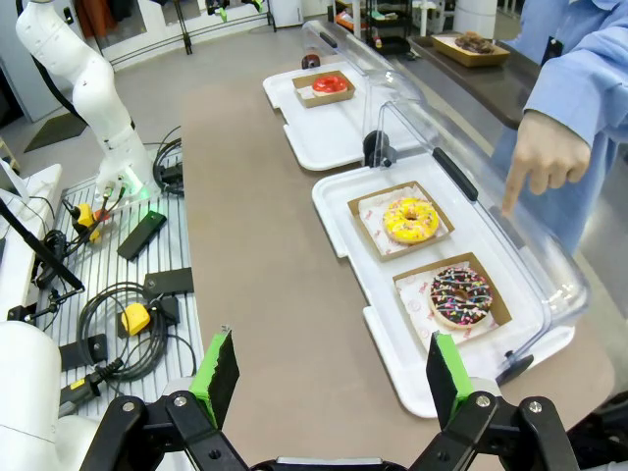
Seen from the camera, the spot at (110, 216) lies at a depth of 34.8 inches.
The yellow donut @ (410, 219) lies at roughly 23.9 inches from the camera.
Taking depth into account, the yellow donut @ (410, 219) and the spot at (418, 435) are 14.0 inches apart.
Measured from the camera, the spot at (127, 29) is 125.4 inches away.
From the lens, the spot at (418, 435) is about 16.0 inches away.
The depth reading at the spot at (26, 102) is 115.2 inches.
